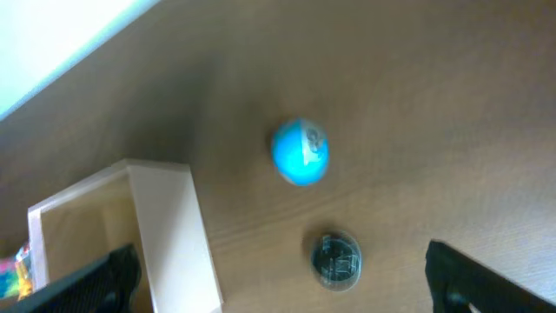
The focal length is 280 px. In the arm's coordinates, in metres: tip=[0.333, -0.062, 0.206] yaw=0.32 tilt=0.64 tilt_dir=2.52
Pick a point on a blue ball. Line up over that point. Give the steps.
Blue ball: pixel (300, 142)
Going straight down, the gripper lands at: (360, 203)
Gap right in the picture ≈ -0.049 m
Gap up in the picture ≈ 0.062 m
Picture right, in the arm's axes = (cos(yaw), sin(yaw)) = (cos(0.32), sin(0.32)) = (0.949, 0.315)
Picture up, in the arm's axes = (-sin(yaw), cos(yaw)) = (-0.315, 0.949)
Move = gap right · picture right + gap up · picture up = -0.049 · (0.949, 0.315) + 0.062 · (-0.315, 0.949) = (-0.066, 0.043) m
Goal = tip + move = (0.333, -0.062) + (-0.066, 0.043) = (0.267, -0.019) m
Distance to move = √((-0.066)² + 0.043²) = 0.079 m
Lined up already (within 0.02 m)? 0.079 ≥ 0.02, so no
